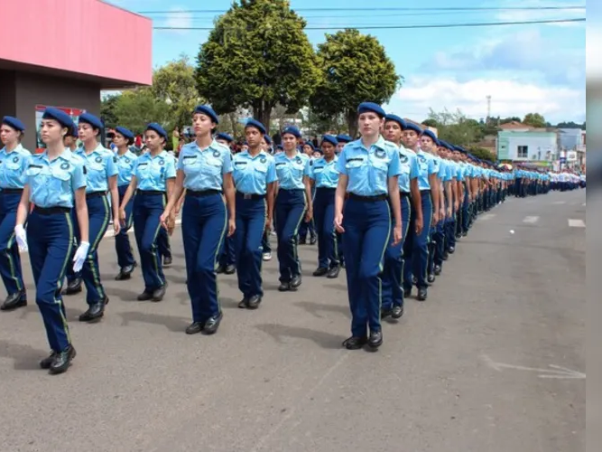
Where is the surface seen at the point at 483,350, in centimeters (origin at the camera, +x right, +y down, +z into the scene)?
(156, 107, 627)

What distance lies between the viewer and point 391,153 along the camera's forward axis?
6172 mm

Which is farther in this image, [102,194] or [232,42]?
[232,42]

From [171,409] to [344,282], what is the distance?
546 cm

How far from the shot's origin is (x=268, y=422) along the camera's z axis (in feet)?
14.3

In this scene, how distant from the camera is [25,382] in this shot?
196 inches

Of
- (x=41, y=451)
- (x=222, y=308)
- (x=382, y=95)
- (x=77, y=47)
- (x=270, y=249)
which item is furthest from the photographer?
(x=382, y=95)

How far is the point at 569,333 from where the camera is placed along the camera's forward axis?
277 inches

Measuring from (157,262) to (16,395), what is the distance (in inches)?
142

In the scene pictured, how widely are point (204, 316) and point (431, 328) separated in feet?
7.25

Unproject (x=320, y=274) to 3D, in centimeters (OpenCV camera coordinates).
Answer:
(28, 69, 1024)

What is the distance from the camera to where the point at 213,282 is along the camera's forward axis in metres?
6.51

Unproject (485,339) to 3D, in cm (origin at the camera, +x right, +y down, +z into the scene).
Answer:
(168, 104, 667)

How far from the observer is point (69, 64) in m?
18.4

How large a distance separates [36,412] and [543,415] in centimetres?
322

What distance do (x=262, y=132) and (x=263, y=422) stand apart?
4.31m

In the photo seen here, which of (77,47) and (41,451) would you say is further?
(77,47)

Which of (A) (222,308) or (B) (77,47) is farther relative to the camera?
(B) (77,47)

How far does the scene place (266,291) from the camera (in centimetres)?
893

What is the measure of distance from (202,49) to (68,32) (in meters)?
11.0

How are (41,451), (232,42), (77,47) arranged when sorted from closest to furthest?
(41,451) → (77,47) → (232,42)

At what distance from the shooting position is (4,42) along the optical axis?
16.0m

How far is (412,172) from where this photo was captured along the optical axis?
706cm
